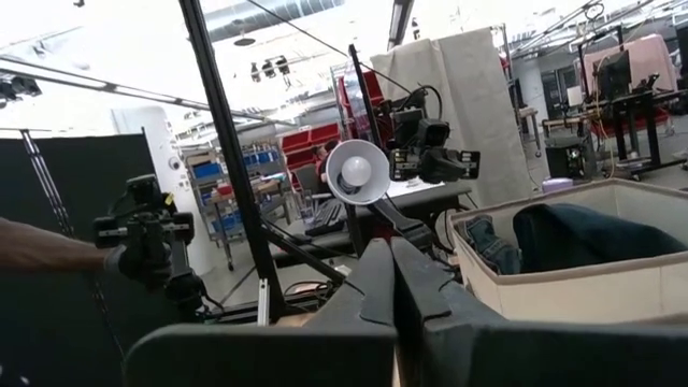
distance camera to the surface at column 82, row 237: 228.2 centimetres
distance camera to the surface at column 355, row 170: 68.3 centimetres
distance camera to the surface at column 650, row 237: 37.7 centimetres
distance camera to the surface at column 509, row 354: 3.9 centimetres
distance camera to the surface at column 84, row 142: 244.9 centimetres
